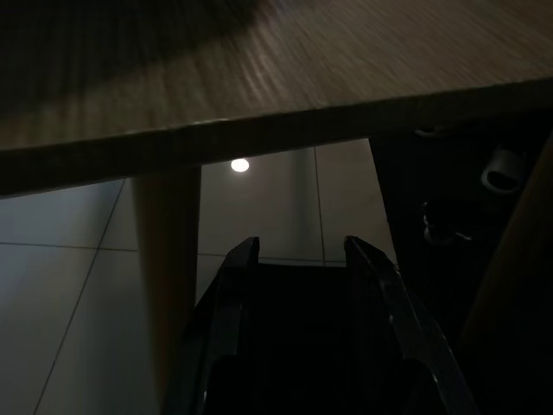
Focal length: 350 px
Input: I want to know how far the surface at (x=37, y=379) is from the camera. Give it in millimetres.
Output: Depth: 674 mm.
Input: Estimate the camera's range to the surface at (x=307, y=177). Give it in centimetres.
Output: I'd estimate 100.5 cm.
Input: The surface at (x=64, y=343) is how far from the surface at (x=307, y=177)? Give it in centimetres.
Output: Straight line: 71.5 cm.
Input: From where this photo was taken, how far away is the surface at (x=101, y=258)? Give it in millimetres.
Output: The depth is 844 mm.
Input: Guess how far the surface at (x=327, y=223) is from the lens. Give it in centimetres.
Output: Estimated at 92.0 cm.
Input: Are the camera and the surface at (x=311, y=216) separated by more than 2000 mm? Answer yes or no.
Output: no
